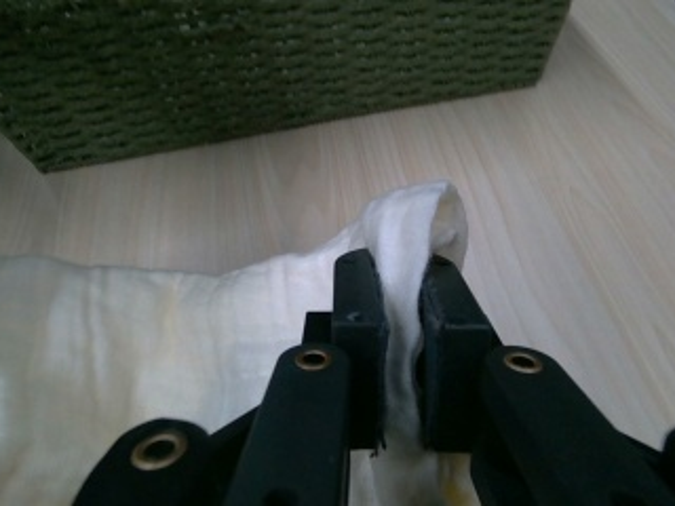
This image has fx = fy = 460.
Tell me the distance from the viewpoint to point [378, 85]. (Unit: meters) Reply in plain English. The camera is separated from point [378, 85] by 0.318 m.
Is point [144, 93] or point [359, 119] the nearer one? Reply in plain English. Comparing how far point [144, 93] and point [359, 119] are from the camera, the nearer is point [144, 93].
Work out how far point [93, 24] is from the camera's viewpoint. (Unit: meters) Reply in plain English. The photo places point [93, 24] at a depth of 0.247 m.
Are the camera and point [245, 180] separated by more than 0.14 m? Yes.
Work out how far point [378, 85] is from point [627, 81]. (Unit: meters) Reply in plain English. The distance of point [378, 85] from point [627, 81] is about 0.198 m.
